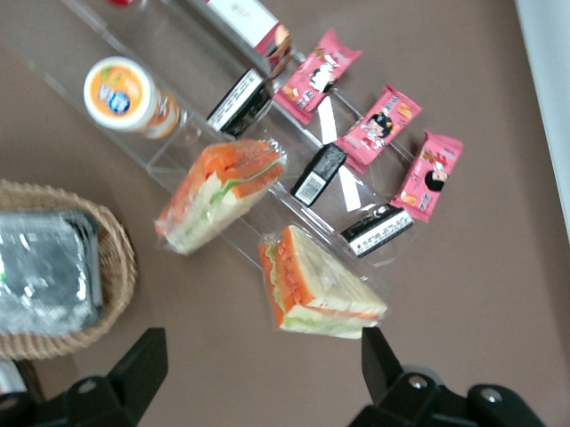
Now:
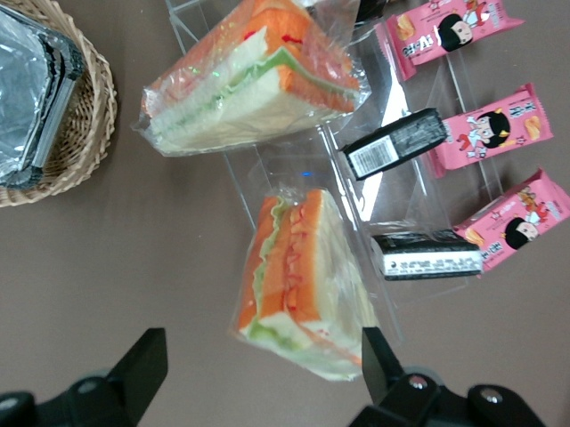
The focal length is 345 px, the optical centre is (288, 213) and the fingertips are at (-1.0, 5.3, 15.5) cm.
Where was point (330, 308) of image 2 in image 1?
[320, 290]
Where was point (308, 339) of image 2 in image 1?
[318, 313]
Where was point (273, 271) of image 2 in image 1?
[282, 287]
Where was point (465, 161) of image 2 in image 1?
[375, 153]
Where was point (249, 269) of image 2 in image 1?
[269, 292]
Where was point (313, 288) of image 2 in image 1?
[305, 284]
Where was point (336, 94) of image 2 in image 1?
[267, 173]
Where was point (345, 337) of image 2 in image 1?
[339, 302]
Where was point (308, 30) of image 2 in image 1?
[235, 154]
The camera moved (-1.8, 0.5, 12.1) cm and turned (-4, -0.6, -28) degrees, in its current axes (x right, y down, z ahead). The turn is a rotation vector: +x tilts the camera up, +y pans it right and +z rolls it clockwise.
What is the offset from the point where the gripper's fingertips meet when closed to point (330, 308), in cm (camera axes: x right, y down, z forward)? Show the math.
In image 1: (320, 290)
Lens distortion: small
Corrected for the turn = (320, 290) rotated by (4, 0.6, 28) degrees = (289, 273)
Disparity in x = 289 − 330 = -41 px
Pixels from centre = 289 − 288 = 1 px
Depth = (focal length × move right − pixels from centre × move ahead) / disparity = (345 × (-1.8) − 1 × 12.1) / (-41) = (-621 − 12.1) / (-41) = -633.1 / (-41) = 15.4 cm
Right of the camera = (x − centre x) × depth / focal length = (330 − 288) × 15.4 / 345 = 1.9 cm
Down from the camera = (y − centre y) × depth / focal length = (308 − 213) × 15.4 / 345 = 4.2 cm
Offset = (right, down, depth) − fingertips = (1.9, 4.2, 15.4) − (-1.0, 5.3, 15.5) = (2.9, -1.1, -0.1) cm
Would closing now pinch that exact spot? maybe
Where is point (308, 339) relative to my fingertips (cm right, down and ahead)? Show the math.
In image 1: (318, 313)
Lens distortion: small
Corrected for the turn = (318, 313) rotated by (4, 0.6, 28) degrees = (277, 291)
Disparity in y = 291 − 339 = -48 px
Pixels from centre = 291 − 213 = 78 px
Depth = (focal length × move down − pixels from centre × move ahead) / disparity = (345 × 0.5 − 78 × 12.1) / (-48) = (172.5 − 943.8) / (-48) = -771.3 / (-48) = 16.1 cm
Right of the camera = (x − centre x) × depth / focal length = (308 − 288) × 16.1 / 345 = 0.9 cm
Down from the camera = (y − centre y) × depth / focal length = (339 − 213) × 16.1 / 345 = 5.9 cm
Offset = (right, down, depth) − fingertips = (0.9, 5.9, 16.1) − (-1.0, 5.3, 15.5) = (1.9, 0.6, 0.6) cm
Would closing now pinch that exact spot? maybe
